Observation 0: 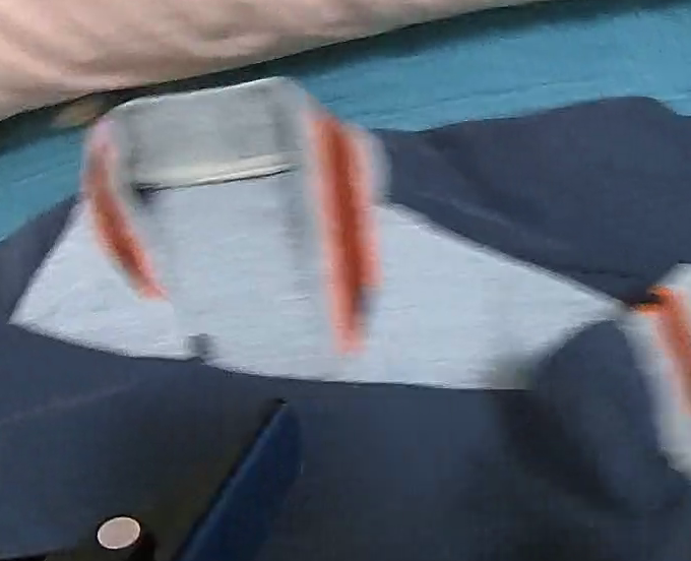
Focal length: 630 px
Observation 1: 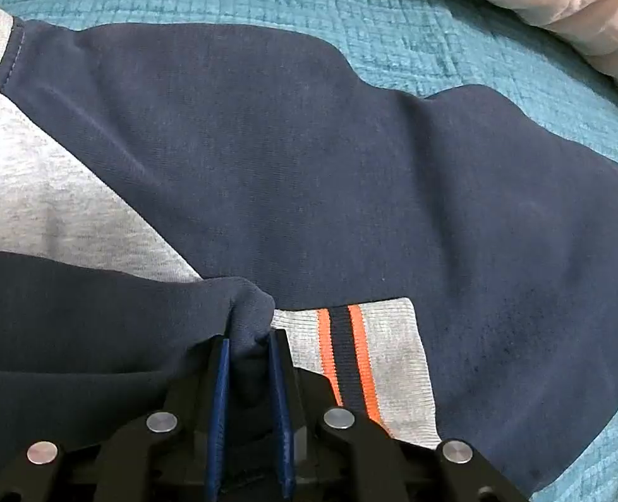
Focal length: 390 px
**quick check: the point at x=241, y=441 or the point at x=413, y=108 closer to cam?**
I'd say the point at x=241, y=441.

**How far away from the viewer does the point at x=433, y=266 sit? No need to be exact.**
15 cm from the camera.

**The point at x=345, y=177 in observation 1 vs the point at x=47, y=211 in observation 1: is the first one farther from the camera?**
yep

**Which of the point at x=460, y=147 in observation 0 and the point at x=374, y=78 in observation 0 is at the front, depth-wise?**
Should be the point at x=460, y=147 in observation 0.

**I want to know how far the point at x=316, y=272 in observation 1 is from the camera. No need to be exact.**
Maybe 14 cm.

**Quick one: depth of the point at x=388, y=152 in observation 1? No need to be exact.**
16 cm, roughly.

